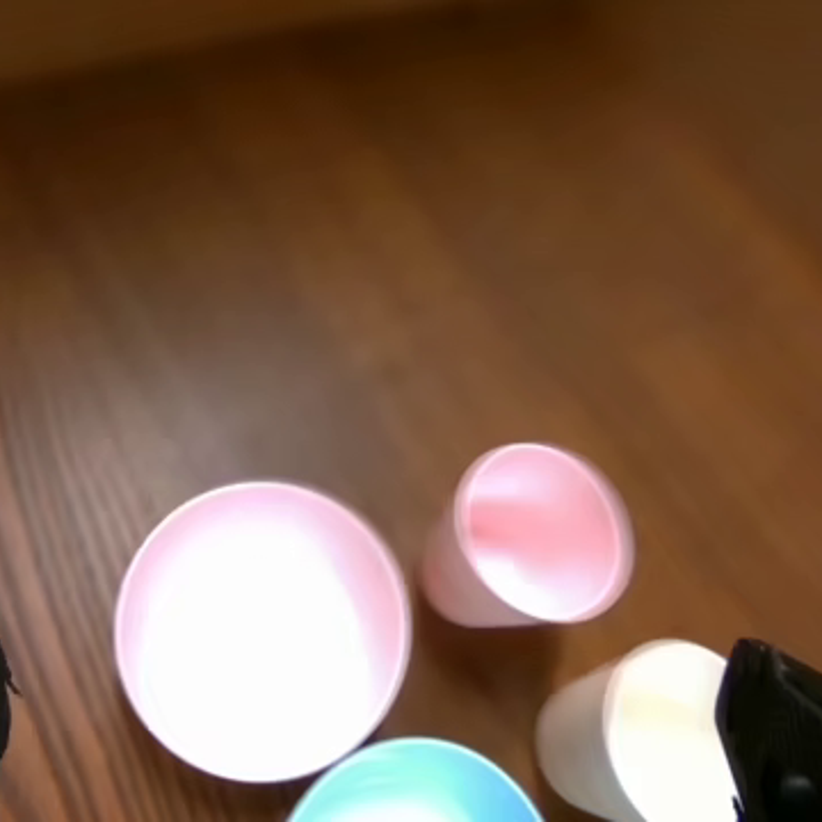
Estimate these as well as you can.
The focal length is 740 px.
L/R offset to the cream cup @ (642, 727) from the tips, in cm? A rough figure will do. It's 11 cm to the right.
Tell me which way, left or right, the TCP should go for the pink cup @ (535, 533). Right, no doubt.
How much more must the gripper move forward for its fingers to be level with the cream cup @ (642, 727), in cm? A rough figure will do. Around 14 cm forward.
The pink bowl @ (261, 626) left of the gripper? yes
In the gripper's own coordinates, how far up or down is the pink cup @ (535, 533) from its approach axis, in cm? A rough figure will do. In the gripper's own frame, the vertical correction needed to align with the pink cup @ (535, 533) is 14 cm down.
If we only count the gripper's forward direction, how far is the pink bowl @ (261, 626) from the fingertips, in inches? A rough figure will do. Estimated 8 in.
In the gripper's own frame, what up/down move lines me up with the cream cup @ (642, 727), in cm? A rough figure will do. It's 17 cm down in the gripper's frame.
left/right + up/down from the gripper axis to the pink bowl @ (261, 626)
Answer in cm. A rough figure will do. Move 5 cm to the left and 17 cm down.
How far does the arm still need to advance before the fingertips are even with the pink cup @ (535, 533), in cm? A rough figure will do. Roughly 23 cm.
